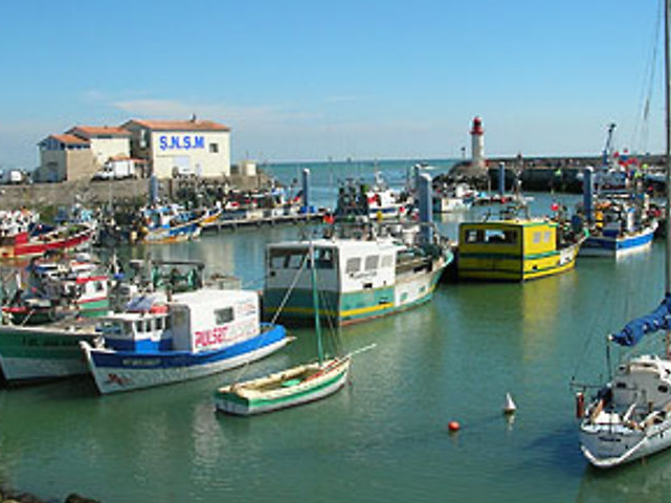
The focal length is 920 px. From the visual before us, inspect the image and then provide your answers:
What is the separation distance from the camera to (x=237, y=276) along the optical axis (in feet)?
141

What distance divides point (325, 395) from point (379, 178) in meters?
52.1

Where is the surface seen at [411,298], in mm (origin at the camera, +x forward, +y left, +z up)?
(33236, -2777, -1691)

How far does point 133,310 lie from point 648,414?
40.9 ft

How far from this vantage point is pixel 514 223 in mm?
39283

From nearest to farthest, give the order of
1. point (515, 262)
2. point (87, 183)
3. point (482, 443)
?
point (482, 443) → point (515, 262) → point (87, 183)

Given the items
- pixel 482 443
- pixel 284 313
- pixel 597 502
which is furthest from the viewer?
pixel 284 313

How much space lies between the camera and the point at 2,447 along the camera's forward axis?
63.1 feet

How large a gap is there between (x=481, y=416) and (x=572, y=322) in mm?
11642

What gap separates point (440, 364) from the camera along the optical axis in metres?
25.1

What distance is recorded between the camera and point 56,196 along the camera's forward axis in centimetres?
7392

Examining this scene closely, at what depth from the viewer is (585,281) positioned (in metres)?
39.9

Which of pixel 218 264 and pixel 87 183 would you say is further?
pixel 87 183

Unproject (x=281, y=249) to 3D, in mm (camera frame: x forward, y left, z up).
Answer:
(30241, 1786, 51)

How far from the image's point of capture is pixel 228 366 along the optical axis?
77.7 ft

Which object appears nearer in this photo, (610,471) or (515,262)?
(610,471)

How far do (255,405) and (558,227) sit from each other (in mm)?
28146

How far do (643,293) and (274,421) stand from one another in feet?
69.3

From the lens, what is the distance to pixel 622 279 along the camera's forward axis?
4074 cm

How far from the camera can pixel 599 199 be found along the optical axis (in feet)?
222

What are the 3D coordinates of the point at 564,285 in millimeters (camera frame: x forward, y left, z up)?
(38597, -9703, -1441)

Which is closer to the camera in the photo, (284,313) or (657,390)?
(657,390)

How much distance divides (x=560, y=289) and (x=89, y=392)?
2148cm
